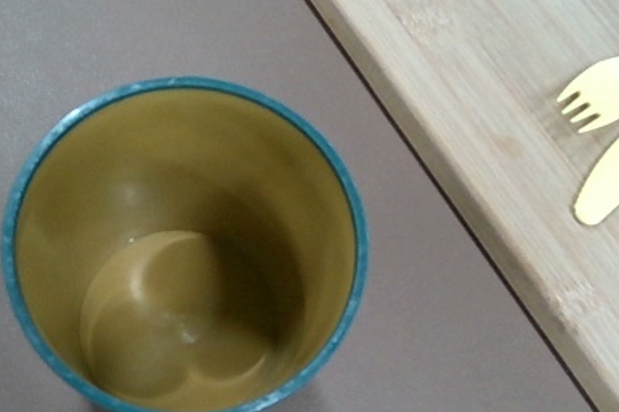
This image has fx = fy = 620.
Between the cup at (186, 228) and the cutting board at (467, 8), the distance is 16 cm.
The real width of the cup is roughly 8 cm.
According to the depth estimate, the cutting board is 28 cm from the camera.
